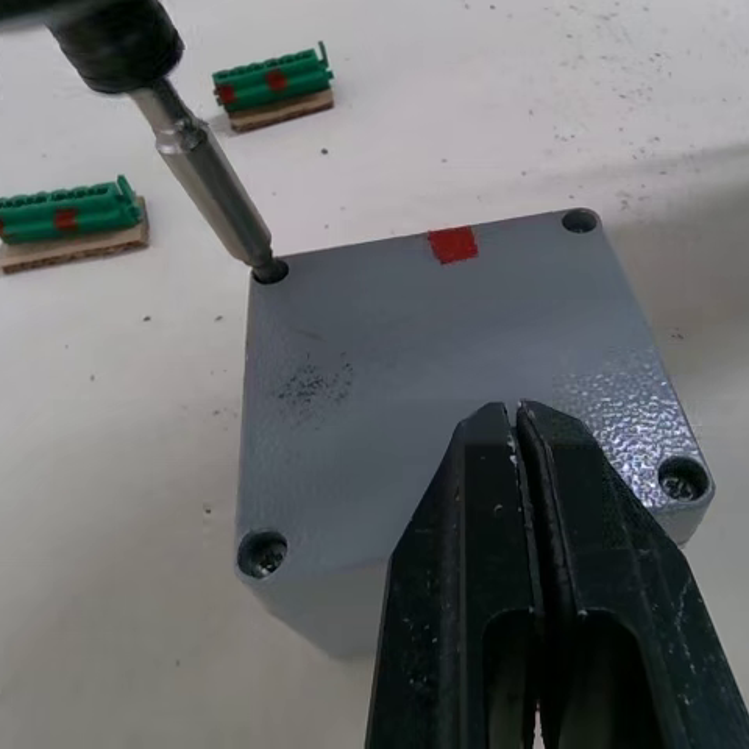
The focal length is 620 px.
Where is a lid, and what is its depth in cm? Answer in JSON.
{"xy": [437, 367], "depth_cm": 11.3}
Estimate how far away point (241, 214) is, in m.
0.115
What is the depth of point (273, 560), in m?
0.099
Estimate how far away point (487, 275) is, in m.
0.127
